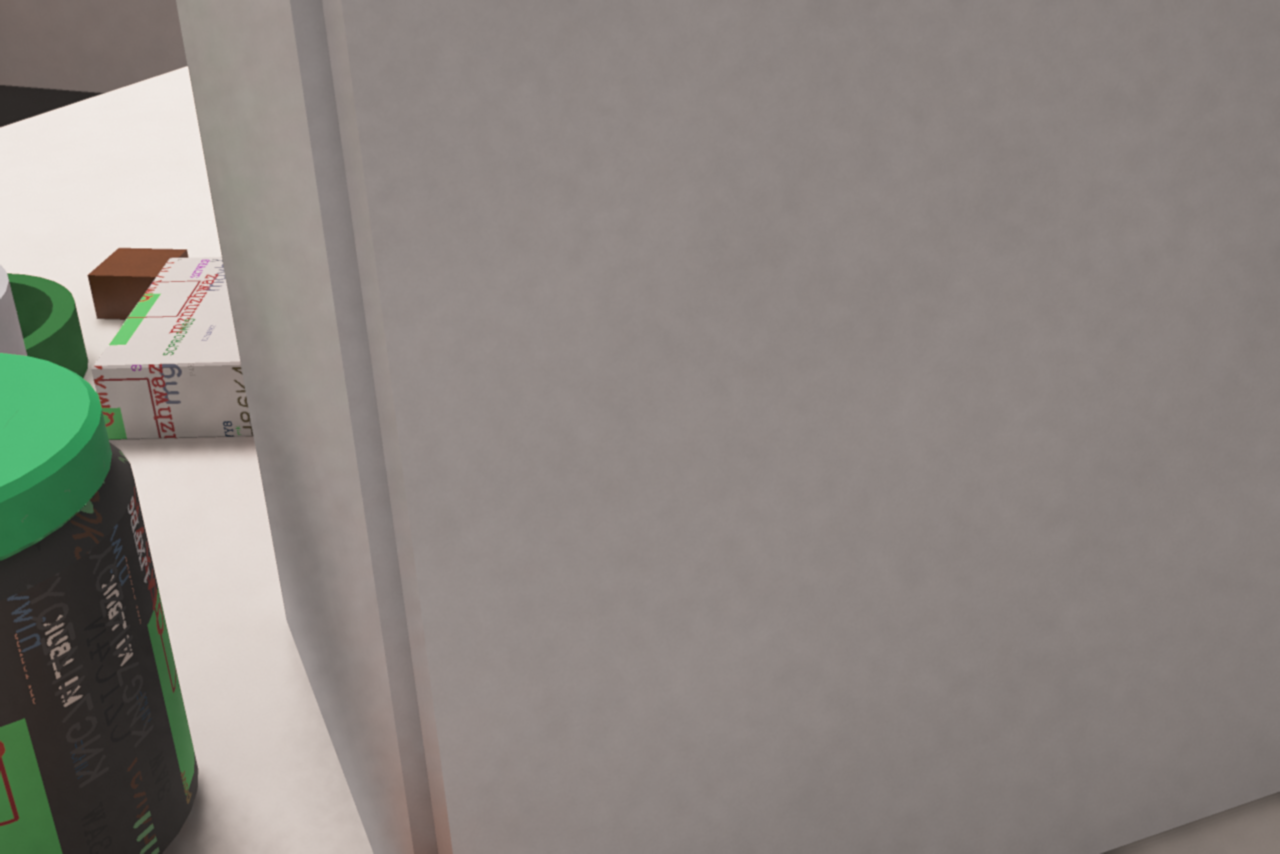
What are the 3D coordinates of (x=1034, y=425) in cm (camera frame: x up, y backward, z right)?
(0.0, -30.3, 7.2)

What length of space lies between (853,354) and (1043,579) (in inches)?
2.80

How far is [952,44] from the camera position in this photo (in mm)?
262

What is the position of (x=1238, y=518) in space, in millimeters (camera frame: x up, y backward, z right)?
(-18, -334, 120)

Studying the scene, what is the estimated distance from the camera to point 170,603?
0.47 m

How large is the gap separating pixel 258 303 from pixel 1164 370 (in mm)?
185

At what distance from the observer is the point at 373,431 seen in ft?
0.88

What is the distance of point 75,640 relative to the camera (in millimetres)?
336

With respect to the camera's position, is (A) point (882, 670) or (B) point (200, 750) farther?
(B) point (200, 750)

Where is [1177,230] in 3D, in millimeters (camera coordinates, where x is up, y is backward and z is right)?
(35, -295, 95)

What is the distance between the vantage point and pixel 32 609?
32.6cm

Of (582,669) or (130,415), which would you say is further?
(130,415)

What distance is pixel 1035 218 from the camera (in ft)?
0.93

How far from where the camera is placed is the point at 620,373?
0.27 m

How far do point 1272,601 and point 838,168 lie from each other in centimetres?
15.3

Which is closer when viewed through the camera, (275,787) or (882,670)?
(882,670)

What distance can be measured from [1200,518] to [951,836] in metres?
0.08

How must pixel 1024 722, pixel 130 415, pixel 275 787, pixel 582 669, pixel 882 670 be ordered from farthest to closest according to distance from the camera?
pixel 130 415 > pixel 275 787 > pixel 1024 722 > pixel 882 670 > pixel 582 669

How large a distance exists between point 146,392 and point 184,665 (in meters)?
0.14

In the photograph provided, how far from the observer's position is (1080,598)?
327mm

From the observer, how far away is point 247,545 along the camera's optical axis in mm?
498

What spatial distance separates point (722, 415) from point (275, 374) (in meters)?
0.12

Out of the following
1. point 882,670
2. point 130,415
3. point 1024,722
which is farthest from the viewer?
point 130,415
